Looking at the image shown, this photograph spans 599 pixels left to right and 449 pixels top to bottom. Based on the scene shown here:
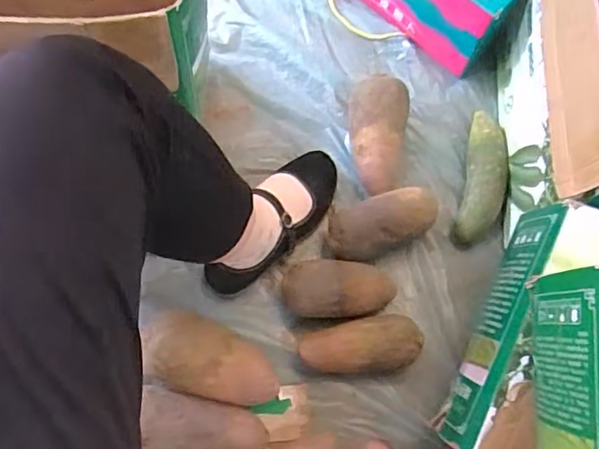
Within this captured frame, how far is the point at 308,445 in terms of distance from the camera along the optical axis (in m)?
0.644

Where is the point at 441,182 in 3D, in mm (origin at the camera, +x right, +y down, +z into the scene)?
(215, -63, 833)

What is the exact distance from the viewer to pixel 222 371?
62.6 centimetres

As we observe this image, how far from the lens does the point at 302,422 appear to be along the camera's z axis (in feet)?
2.242

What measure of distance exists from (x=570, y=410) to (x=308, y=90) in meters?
0.582

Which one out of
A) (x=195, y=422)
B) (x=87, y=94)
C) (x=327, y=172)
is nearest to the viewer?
(x=87, y=94)

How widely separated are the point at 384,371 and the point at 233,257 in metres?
0.247

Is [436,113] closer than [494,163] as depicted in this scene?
No

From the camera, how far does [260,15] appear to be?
2.851 ft

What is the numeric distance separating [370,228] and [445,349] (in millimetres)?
196

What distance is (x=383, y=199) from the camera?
71.5cm

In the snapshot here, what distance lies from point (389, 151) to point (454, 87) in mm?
204

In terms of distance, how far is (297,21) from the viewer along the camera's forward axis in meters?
0.880

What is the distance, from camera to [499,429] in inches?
20.15

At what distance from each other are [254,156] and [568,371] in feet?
1.687

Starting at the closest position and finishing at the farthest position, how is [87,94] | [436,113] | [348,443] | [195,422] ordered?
1. [87,94]
2. [195,422]
3. [348,443]
4. [436,113]

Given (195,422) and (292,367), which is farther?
(292,367)

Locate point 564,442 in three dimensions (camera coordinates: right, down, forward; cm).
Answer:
(20.0, 16.5, 41.7)

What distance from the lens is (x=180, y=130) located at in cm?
39.2

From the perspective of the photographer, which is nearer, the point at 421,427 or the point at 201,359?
the point at 201,359

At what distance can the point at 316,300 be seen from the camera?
0.675 metres

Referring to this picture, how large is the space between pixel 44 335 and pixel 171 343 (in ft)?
0.954

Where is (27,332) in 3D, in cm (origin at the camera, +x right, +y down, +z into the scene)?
(-15.7, 6.2, 31.8)
